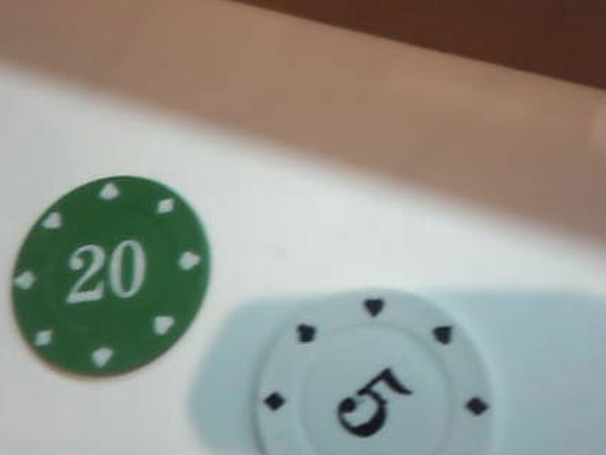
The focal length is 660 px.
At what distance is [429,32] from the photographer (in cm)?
12.8

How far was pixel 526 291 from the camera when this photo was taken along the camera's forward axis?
0.11 meters

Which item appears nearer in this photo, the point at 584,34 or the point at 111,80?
the point at 584,34

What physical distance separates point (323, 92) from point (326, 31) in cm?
1.4

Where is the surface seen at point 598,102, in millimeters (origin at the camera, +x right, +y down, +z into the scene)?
(52, -22, 119)

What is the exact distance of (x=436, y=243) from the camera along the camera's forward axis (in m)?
0.12

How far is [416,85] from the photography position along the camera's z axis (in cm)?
12.7

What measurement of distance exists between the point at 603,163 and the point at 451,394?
0.05m

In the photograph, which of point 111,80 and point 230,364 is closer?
point 230,364

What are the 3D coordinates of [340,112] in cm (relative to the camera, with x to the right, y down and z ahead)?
(0.7, -2.2, 12.8)

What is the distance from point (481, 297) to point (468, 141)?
0.095ft

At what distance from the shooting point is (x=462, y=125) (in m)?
0.12

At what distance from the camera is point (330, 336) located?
11.3 centimetres

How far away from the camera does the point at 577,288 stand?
0.11m

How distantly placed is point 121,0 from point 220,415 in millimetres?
92

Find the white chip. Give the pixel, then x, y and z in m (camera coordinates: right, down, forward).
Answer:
(372,407), at (0.012, 0.030, 0.108)

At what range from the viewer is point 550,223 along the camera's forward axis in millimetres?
113
